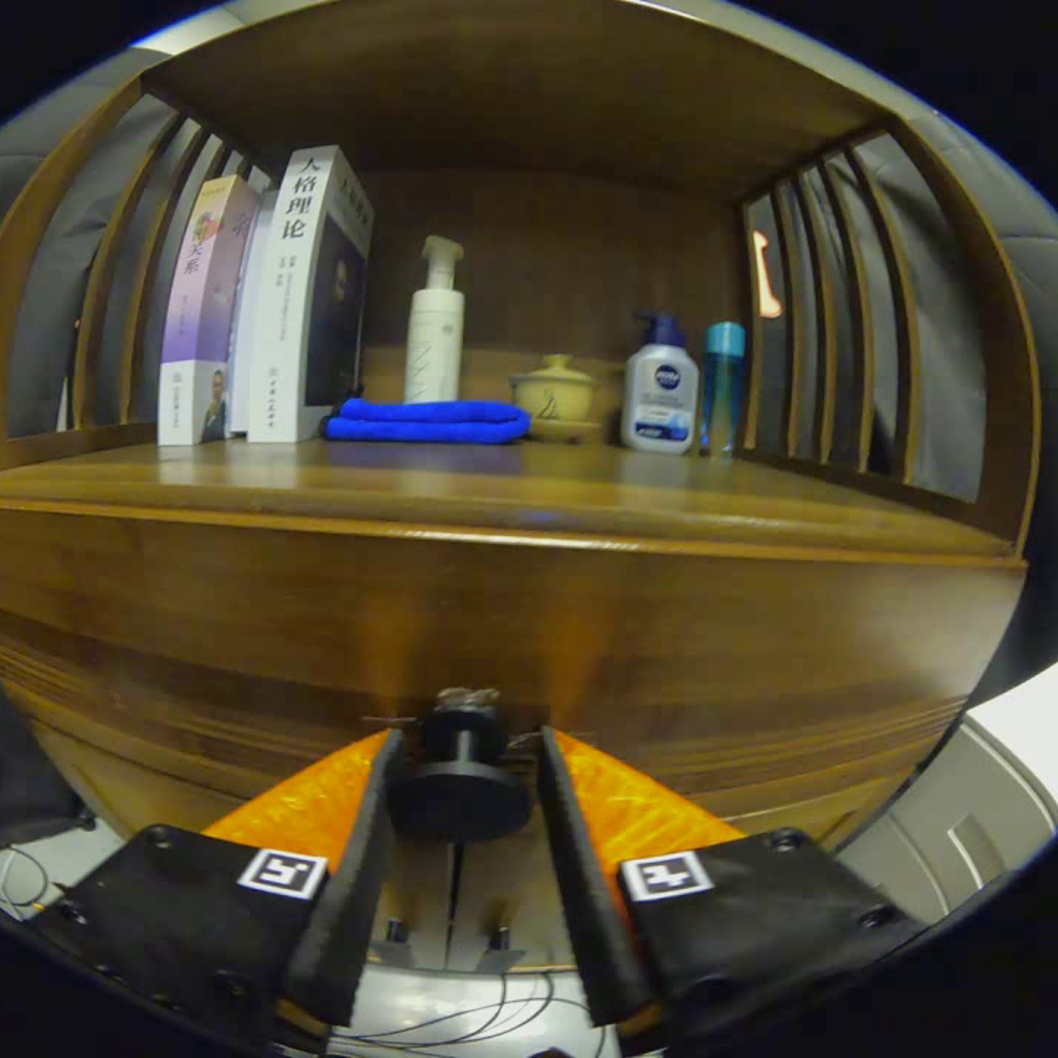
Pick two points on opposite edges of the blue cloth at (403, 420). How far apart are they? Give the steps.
True size ≈ 13.2 cm
Endpoints: (328, 419), (529, 423)
Size in pixels = √((529 - 328)² + (423 - 419)²) = 201 px
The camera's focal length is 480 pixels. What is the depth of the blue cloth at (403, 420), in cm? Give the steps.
Distance = focal length × true size / size in pixels = 480 × 13.2 / 201 = 31.5 cm
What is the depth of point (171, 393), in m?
0.24
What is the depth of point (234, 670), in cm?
13.9
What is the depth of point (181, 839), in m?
0.06
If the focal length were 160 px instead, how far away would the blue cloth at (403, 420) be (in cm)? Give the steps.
Distance = focal length × true size / size in pixels = 160 × 13.2 / 201 = 10.5 cm
